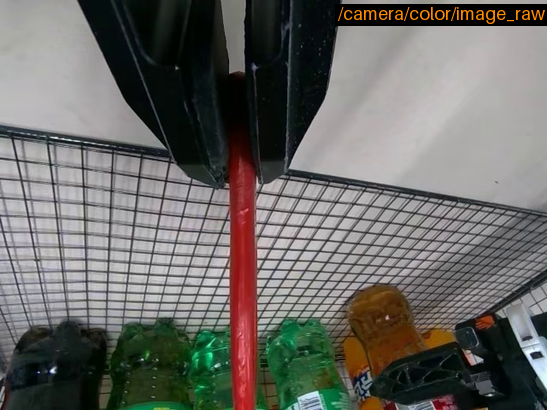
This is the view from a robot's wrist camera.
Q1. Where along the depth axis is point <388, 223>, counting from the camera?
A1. about 0.237 m

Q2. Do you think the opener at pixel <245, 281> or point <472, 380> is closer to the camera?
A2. the opener at pixel <245, 281>

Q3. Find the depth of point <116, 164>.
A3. about 0.162 m

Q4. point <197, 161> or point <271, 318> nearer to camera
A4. point <197, 161>

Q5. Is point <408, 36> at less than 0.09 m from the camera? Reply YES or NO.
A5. NO

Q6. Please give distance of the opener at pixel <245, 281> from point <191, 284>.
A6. about 0.178 m

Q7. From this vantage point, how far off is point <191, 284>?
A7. about 0.246 m

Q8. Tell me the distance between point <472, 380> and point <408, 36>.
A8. about 0.189 m

